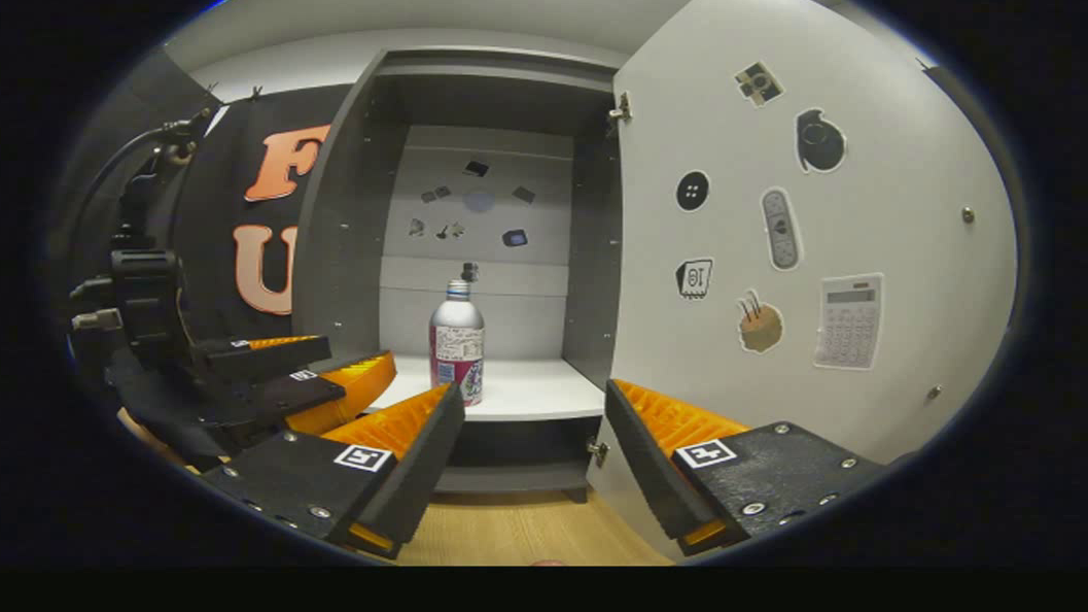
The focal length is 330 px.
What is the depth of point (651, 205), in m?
0.327
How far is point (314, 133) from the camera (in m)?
0.788
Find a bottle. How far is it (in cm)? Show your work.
Position in the image: (457, 343)
Endpoints: (429, 343), (483, 343)
Apparent size = 483 - 429 = 54 px
True size ~ 6.7 cm
Distance from the camera = focal length * true size / apparent size = 330 * 6.7 / 54 = 40.9 cm
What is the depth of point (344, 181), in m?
0.376
